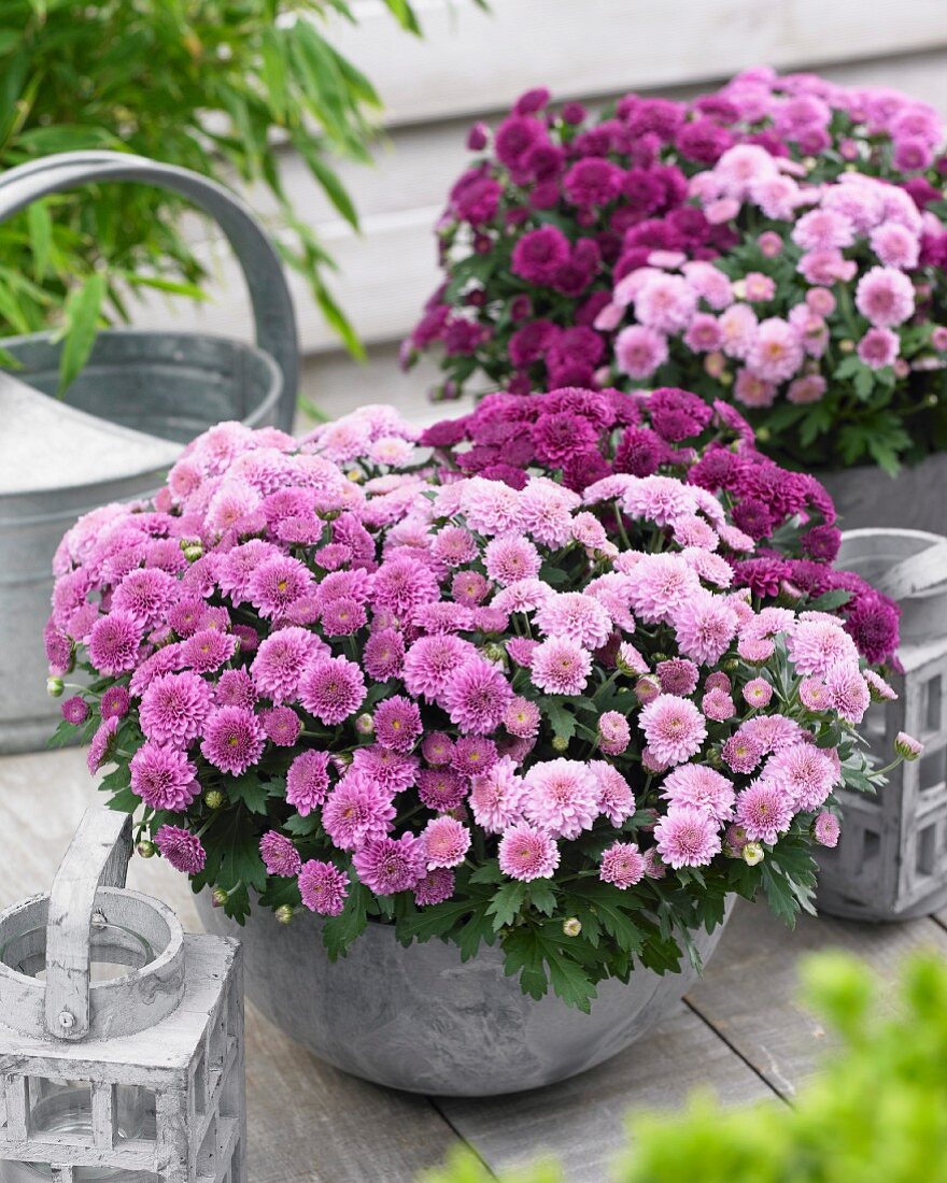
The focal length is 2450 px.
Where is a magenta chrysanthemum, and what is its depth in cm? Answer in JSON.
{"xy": [232, 740], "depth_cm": 132.7}
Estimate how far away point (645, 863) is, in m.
1.321
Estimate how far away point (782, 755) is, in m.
1.345
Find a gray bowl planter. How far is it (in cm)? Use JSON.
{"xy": [436, 1009], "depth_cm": 139.6}
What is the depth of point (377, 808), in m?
1.309
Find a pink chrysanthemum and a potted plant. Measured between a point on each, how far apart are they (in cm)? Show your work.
Pink chrysanthemum: at (561, 796), depth ~ 130.0 cm
Potted plant: at (451, 736), depth ~ 136.9 cm
Offset in the image plane ~ 6.5 cm
Depth offset = 136.9 - 130.0 = 6.9 cm
Straight-line distance = sqrt(offset in the image plane**2 + depth offset**2) = sqrt(6.5**2 + 6.9**2) = 9.5 cm
